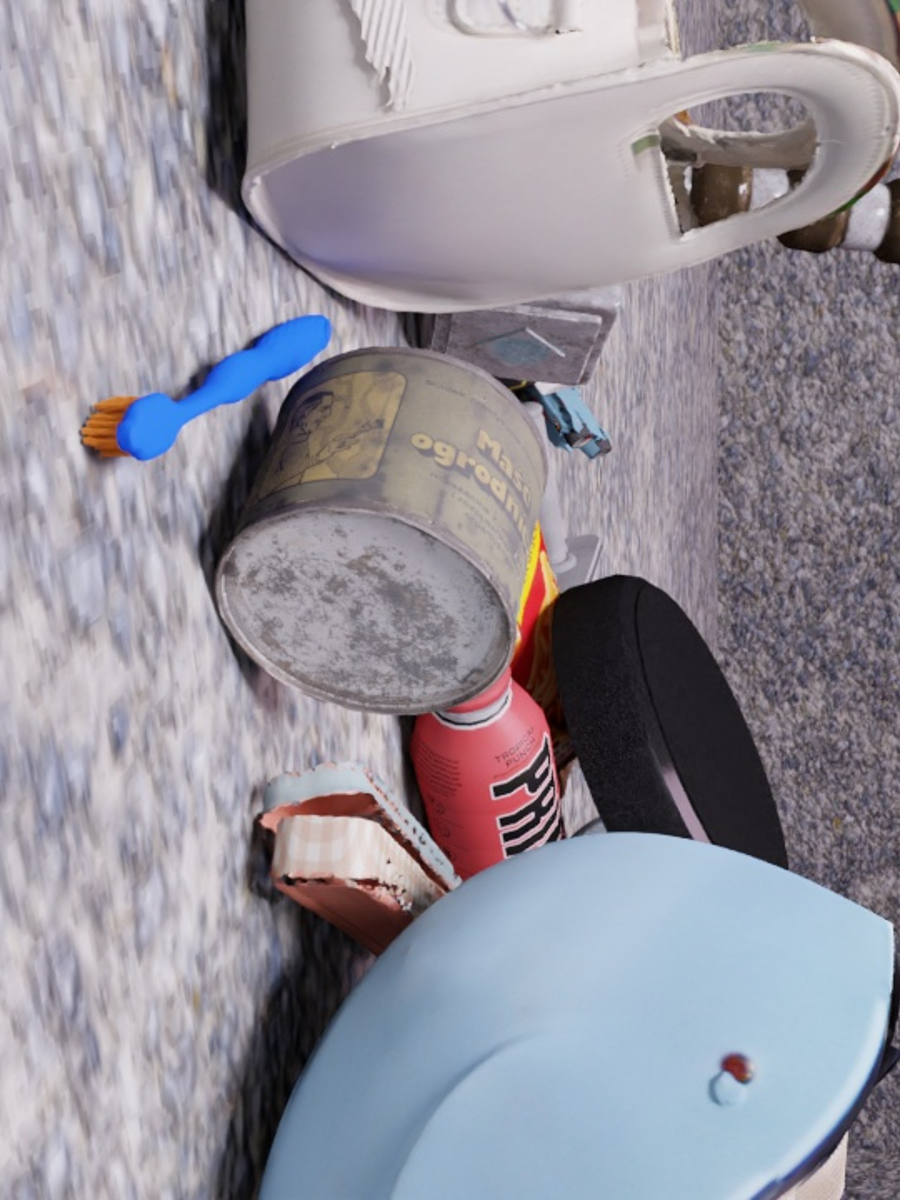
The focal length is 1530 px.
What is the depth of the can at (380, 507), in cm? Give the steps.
Endpoints: (380, 346), (380, 714)
Actual size ~ 11.3 cm
Size in pixels = 714 - 346 = 368 px
Depth = focal length * actual size / size in pixels = 1530 * 11.3 / 368 = 47.0 cm
